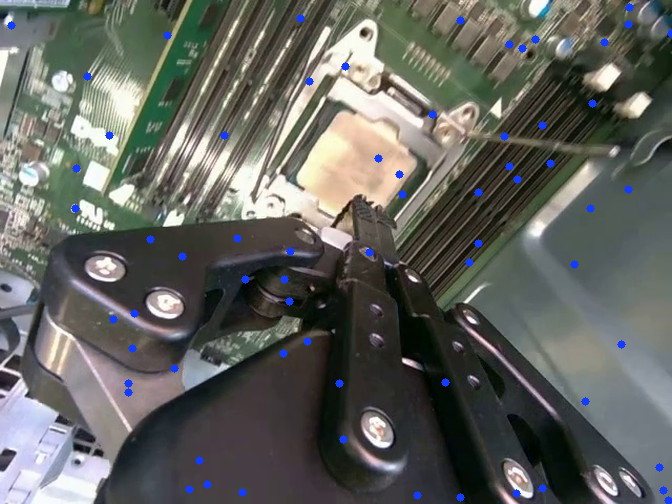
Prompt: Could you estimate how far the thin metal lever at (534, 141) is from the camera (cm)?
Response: 18.8 cm

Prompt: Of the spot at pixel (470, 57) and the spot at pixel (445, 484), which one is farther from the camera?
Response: The spot at pixel (470, 57)

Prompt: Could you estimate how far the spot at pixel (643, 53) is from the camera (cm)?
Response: 17.3 cm

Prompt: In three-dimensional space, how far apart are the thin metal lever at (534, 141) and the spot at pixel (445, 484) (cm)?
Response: 16.7 cm

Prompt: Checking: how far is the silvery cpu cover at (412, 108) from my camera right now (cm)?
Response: 17.6 cm

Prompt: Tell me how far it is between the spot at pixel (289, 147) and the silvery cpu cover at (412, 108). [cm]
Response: 5.5 cm

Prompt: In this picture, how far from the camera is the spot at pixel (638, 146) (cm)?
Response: 17.5 cm

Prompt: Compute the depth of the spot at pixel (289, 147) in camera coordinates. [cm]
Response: 18.3 cm

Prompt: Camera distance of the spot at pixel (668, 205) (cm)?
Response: 15.7 cm

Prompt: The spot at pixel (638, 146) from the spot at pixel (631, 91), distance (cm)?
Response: 2.4 cm

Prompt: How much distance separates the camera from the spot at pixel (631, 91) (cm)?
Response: 16.6 cm

